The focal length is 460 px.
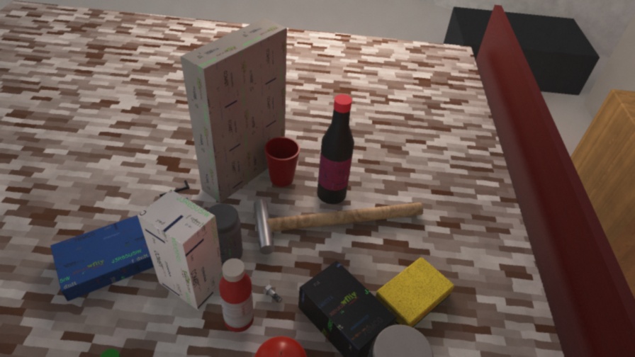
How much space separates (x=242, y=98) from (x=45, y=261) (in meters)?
0.434

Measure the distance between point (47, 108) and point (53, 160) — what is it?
19.0 centimetres

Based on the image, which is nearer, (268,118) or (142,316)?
(142,316)

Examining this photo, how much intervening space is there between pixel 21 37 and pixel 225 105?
891mm

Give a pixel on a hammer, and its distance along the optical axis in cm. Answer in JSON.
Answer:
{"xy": [322, 219], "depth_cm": 86.1}

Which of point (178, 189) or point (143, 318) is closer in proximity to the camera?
point (143, 318)

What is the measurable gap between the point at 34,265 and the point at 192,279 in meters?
0.309

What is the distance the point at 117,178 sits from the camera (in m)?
0.933

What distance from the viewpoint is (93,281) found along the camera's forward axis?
2.417 ft

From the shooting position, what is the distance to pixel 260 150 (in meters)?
0.924

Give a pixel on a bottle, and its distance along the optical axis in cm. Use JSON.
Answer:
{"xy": [236, 296], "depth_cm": 64.7}

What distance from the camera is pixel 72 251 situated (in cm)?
76.5

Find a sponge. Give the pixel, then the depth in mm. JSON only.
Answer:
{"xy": [414, 292], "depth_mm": 753}

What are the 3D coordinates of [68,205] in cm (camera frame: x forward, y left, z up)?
(87.5, 47.1, -5.2)

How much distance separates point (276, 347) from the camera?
0.632m

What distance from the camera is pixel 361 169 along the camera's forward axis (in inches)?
39.28

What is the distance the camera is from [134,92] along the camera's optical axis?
1.143 meters

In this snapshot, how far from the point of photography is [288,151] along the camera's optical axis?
943 millimetres

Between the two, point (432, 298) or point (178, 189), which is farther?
point (178, 189)

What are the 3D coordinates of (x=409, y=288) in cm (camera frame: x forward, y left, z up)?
(75.8, -15.0, -18.1)
